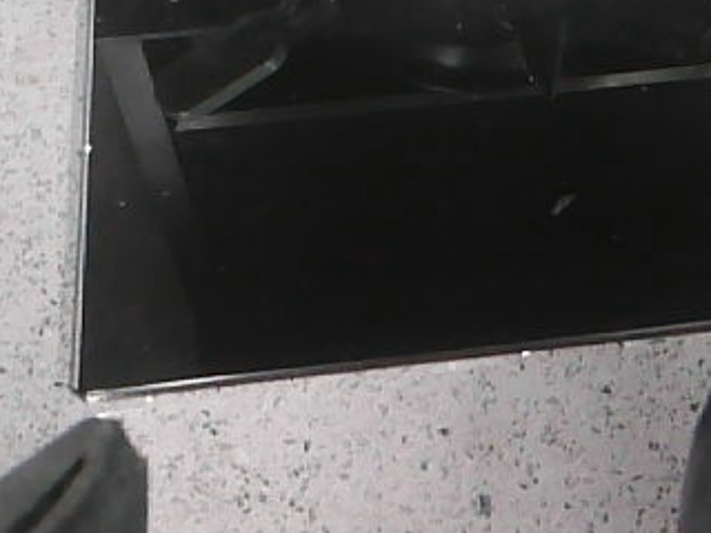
Pixel (x=136, y=365) — depth?
(1) 180 millimetres
(2) 317 millimetres
(2) 317 millimetres
Which one is farther, camera-wise: pixel (x=285, y=318) or pixel (x=338, y=29)?
(1) pixel (x=338, y=29)
(2) pixel (x=285, y=318)
(1) pixel (x=338, y=29)
What's the distance from my viewpoint to pixel (x=63, y=87)?
(1) 373 millimetres
(2) 601 millimetres
(1) 373 millimetres
